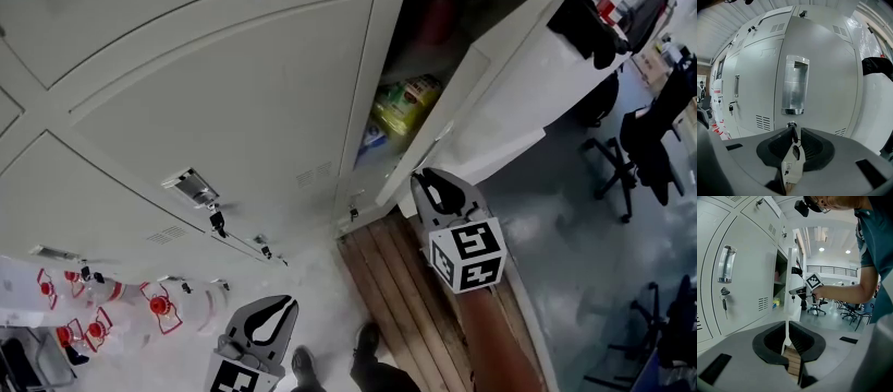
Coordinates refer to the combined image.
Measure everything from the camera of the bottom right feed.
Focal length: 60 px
Please identify which of pixel (x=830, y=309) and pixel (x=804, y=314) is nearest the camera. Tell me briefly.
Pixel (x=804, y=314), by the look of it.
Depth to pixel (x=739, y=327), please. Give it in centimeters. Tell me briefly.
It's about 13.5 cm away.
Tell me the distance from the camera to pixel (x=777, y=294). Give it in centimeters. Tell me briefly.
Looks like 65.7 cm.
Does pixel (x=816, y=253) lie beyond 300 cm of the camera? (Y/N)
Y
